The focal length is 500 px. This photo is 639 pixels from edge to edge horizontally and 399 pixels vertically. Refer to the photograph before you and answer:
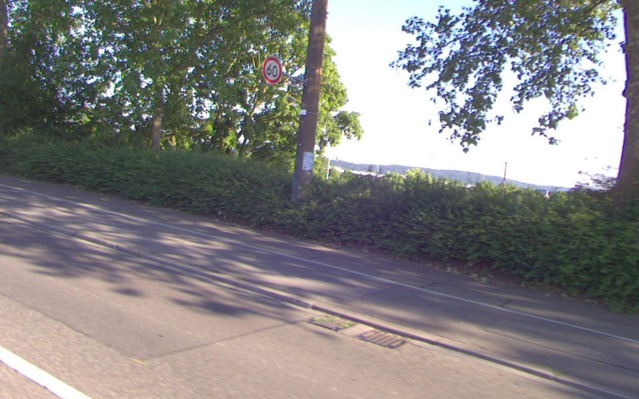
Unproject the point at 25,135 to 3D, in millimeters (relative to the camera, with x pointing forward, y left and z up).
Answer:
(20399, 11333, 2405)

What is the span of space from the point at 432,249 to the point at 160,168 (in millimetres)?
8739

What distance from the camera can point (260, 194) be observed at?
1253 centimetres

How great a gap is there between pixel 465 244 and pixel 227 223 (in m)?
6.35

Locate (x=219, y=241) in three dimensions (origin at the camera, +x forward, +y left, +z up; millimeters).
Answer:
(9983, 1935, -780)

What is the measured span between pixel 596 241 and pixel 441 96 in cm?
528

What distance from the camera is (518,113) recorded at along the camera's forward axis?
13.2m

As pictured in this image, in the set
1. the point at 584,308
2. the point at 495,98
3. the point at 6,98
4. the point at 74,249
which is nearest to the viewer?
the point at 584,308

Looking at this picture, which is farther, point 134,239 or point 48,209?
point 48,209

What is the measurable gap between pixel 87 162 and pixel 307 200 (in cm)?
894

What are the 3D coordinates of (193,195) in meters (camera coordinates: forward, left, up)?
(13.80, 3.38, 0.10)

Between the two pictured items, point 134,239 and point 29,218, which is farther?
point 29,218

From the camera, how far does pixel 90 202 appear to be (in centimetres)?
1396

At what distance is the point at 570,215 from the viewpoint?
8.42 metres

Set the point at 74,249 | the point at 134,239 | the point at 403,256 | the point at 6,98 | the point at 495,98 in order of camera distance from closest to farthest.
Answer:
the point at 74,249
the point at 134,239
the point at 403,256
the point at 495,98
the point at 6,98

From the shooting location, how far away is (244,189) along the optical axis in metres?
12.9

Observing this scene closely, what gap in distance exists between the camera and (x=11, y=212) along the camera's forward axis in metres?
11.0

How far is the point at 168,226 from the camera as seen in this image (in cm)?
1128

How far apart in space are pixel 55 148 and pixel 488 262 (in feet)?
49.7

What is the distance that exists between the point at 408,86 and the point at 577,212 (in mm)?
5298

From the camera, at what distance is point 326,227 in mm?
11390

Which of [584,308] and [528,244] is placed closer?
[584,308]

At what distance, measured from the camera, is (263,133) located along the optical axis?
20.8 meters
